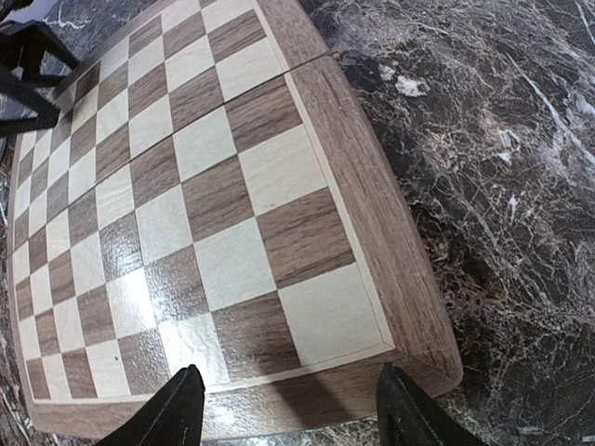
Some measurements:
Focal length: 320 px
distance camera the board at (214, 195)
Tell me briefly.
0.135 metres or so.
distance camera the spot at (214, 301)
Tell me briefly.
0.126 metres or so.
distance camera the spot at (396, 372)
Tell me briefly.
0.086 metres or so.
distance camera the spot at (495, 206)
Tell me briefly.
0.117 metres or so.
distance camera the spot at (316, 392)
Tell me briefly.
0.105 metres or so.
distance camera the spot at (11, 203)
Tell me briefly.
0.212 metres or so.
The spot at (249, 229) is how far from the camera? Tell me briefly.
0.127 metres from the camera.
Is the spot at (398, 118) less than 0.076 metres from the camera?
nope
